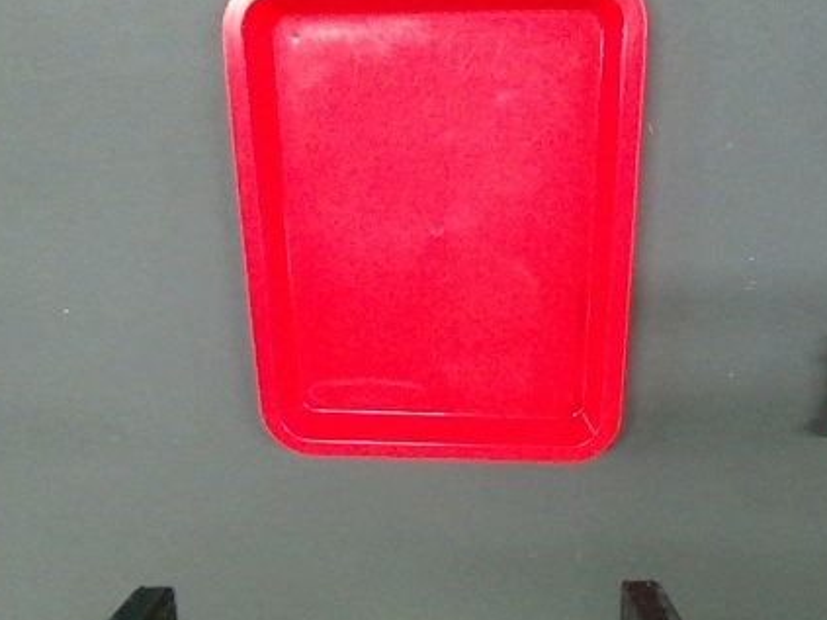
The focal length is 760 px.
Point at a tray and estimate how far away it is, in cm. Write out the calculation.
Location: (436, 124)
Opposite edges: (241, 220), (634, 210)
Span in the image = √((634 - 241)² + (220 - 210)²) = 393 px
Actual span ≈ 26.7 cm
Depth = focal length × actual span / span in the image = 760 × 26.7 / 393 = 51.6 cm
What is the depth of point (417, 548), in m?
0.620
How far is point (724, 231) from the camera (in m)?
0.518
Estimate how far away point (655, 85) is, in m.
0.492
